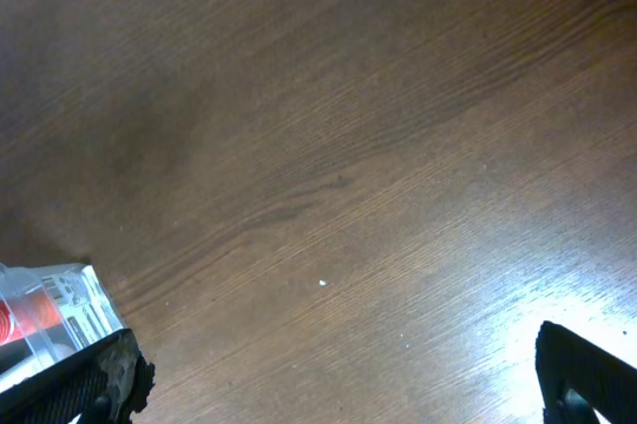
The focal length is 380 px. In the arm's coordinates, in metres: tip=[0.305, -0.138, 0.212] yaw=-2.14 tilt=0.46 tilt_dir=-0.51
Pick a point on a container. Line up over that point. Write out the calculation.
Container: pixel (48, 309)
Spot straight below the gripper: (330, 260)
Error right in the picture ≈ -0.183 m
Error up in the picture ≈ -0.027 m
Picture right, in the arm's axes = (cos(yaw), sin(yaw)) = (cos(-2.14), sin(-2.14)) = (-0.539, -0.842)
Picture up, in the arm's axes = (-sin(yaw), cos(yaw)) = (0.842, -0.539)
Move = error right · picture right + error up · picture up = -0.183 · (-0.539, -0.842) + (-0.027) · (0.842, -0.539) = (0.076, 0.169) m
New position = tip + move = (0.305, -0.138) + (0.076, 0.169) = (0.381, 0.031) m
Distance to move = √(0.076² + 0.169²) = 0.185 m
Lined up to begin with (within 0.02 m)? 0.185 ≥ 0.02, so no
